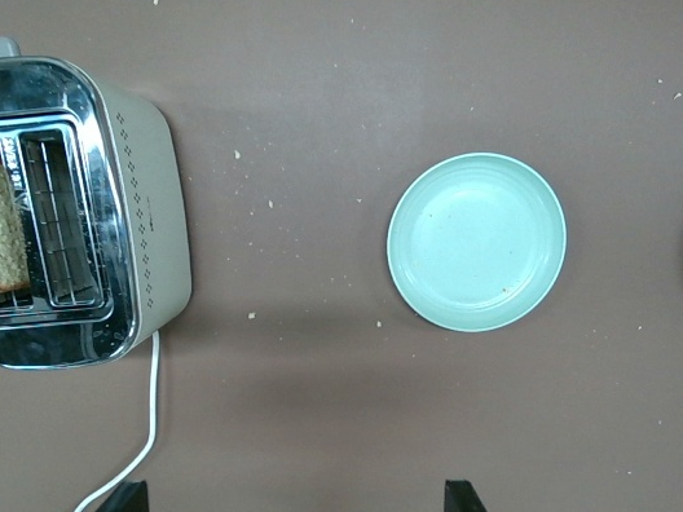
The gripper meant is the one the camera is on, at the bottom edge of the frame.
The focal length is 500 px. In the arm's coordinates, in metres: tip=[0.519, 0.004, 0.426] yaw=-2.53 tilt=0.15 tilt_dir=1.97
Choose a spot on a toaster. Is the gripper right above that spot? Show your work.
Toaster: at (83, 148)
Where the gripper would land: (332, 269)
Gap right in the image ≈ -0.184 m
Gap up in the image ≈ 0.129 m
Image right, in the arm's axes = (cos(yaw), sin(yaw)) = (cos(-2.53), sin(-2.53)) = (-0.819, -0.574)
Image up, in the arm's axes = (-sin(yaw), cos(yaw)) = (0.574, -0.819)
Move = gap right × image right + gap up × image up = -0.184 × (-0.819, -0.574) + 0.129 × (0.574, -0.819) = (0.225, 0.000) m
Target = tip + move = (0.519, 0.004) + (0.225, 0.000) = (0.744, 0.004) m
Length of the move = √(0.225² + 0.000²) = 0.225 m
Lined up (within 0.02 m)? 0.225 ≥ 0.02, so no
